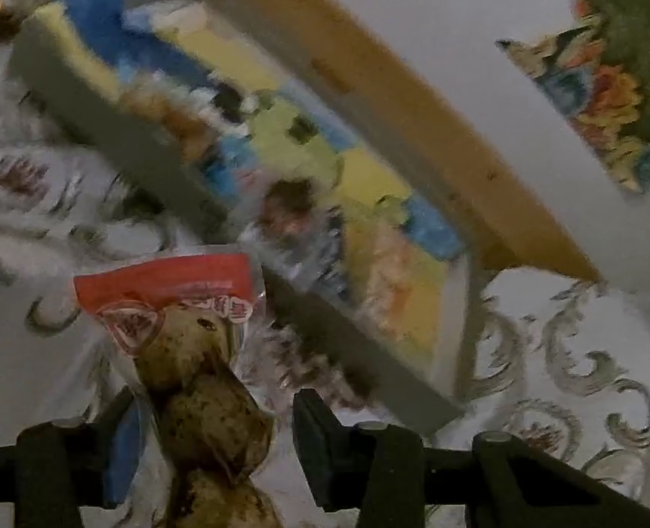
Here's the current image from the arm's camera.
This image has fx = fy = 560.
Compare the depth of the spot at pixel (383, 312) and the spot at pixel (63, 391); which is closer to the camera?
spot at pixel (63, 391)
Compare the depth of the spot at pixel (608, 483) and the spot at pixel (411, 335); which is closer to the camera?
spot at pixel (608, 483)
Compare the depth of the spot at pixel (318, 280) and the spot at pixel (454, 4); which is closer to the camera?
spot at pixel (318, 280)
